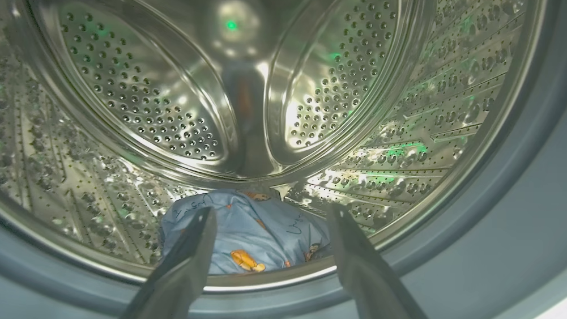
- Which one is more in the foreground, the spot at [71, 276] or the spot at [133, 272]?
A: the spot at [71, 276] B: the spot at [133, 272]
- A
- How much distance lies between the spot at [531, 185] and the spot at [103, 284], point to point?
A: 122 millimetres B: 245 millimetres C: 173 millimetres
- B
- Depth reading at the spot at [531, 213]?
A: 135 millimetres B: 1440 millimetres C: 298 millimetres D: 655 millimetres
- A
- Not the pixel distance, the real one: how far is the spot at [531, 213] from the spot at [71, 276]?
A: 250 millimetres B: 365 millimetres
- A
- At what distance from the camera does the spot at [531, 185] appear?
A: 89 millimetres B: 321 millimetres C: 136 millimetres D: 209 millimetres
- C
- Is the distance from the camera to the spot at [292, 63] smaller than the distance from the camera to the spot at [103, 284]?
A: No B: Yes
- A
